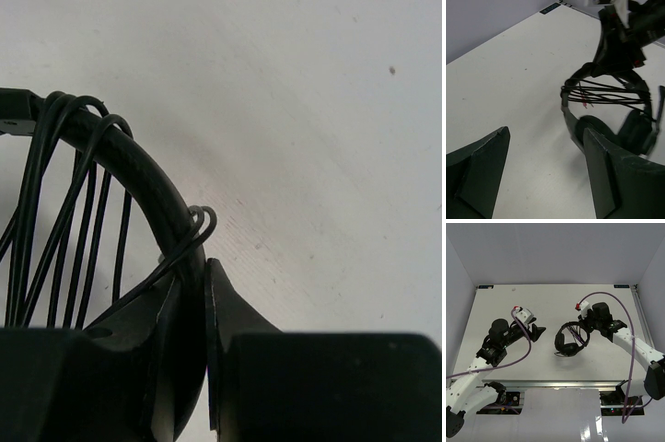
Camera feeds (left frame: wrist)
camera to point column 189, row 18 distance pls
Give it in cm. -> 29.9 centimeters
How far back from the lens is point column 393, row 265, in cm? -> 31.7 centimeters
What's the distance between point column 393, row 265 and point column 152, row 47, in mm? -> 276 millimeters
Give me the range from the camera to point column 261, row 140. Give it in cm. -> 30.4 centimeters
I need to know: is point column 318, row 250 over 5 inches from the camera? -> Yes
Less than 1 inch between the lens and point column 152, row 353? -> No
